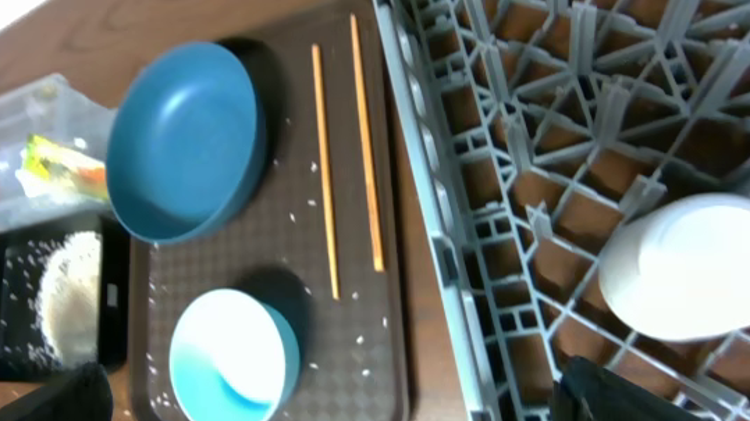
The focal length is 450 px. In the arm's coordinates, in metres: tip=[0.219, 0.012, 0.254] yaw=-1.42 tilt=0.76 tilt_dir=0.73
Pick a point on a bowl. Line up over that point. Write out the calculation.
Bowl: at (233, 346)
Where the gripper would land: (470, 353)
Offset right in the picture ≈ -0.233 m
Offset up in the picture ≈ -0.008 m
Picture right, in the arm's axes = (cos(yaw), sin(yaw)) = (cos(-1.42), sin(-1.42)) = (0.150, -0.989)
Picture up, in the arm's axes = (-sin(yaw), cos(yaw)) = (0.989, 0.150)
Move = offset right · picture right + offset up · picture up = -0.233 · (0.150, -0.989) + (-0.008) · (0.989, 0.150) = (-0.043, 0.229) m
Target = tip + move = (0.219, 0.012) + (-0.043, 0.229) = (0.176, 0.241) m
Length of the move = √((-0.043)² + 0.229²) = 0.233 m
Lined up already (within 0.02 m)? 0.233 ≥ 0.02, so no
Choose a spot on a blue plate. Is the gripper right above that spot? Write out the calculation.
Blue plate: at (185, 150)
Where the gripper would land: (470, 353)
Offset right in the picture ≈ -0.303 m
Offset up in the picture ≈ 0.195 m
Picture right, in the arm's axes = (cos(yaw), sin(yaw)) = (cos(-1.42), sin(-1.42)) = (0.150, -0.989)
Picture up, in the arm's axes = (-sin(yaw), cos(yaw)) = (0.989, 0.150)
Move = offset right · picture right + offset up · picture up = -0.303 · (0.150, -0.989) + 0.195 · (0.989, 0.150) = (0.147, 0.329) m
Target = tip + move = (0.219, 0.012) + (0.147, 0.329) = (0.366, 0.341) m
Length of the move = √(0.147² + 0.329²) = 0.360 m
Lined up (within 0.02 m)? 0.360 ≥ 0.02, so no
